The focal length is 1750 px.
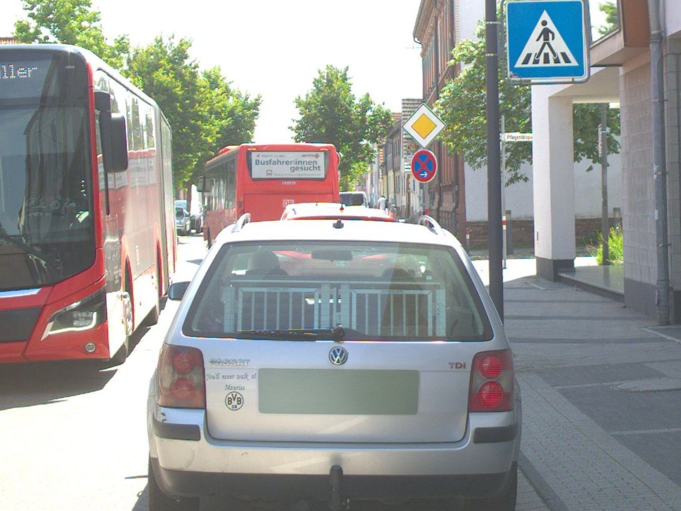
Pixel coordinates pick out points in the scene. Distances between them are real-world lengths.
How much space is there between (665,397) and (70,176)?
5.73 meters

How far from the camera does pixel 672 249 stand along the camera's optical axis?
20163 millimetres

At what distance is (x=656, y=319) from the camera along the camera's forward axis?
20.7 metres

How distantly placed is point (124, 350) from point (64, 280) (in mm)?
799

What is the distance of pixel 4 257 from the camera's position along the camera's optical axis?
14.5 m

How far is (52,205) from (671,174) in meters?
7.25

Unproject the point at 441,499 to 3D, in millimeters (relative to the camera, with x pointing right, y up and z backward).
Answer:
(420, -1011, -7295)

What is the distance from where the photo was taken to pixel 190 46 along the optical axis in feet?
255

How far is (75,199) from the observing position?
1559 cm

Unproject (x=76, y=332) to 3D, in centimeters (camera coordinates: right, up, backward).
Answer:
(-219, -63, -1459)

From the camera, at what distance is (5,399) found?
1412cm

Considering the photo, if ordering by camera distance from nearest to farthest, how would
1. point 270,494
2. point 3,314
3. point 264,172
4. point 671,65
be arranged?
point 270,494 < point 3,314 < point 671,65 < point 264,172

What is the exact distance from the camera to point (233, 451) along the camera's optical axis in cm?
736

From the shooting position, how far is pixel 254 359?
290 inches

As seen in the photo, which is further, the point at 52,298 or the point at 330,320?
the point at 52,298

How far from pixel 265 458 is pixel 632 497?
7.98ft

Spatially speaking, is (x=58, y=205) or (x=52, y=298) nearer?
(x=52, y=298)

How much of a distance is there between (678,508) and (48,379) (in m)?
8.31

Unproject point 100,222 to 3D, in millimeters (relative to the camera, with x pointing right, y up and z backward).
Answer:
(-2032, 279, -14828)

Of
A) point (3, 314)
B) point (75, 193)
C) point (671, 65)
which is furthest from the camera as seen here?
point (671, 65)

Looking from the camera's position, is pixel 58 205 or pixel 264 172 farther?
pixel 264 172

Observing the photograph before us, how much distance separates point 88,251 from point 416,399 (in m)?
7.73

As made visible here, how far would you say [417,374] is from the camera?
733 cm
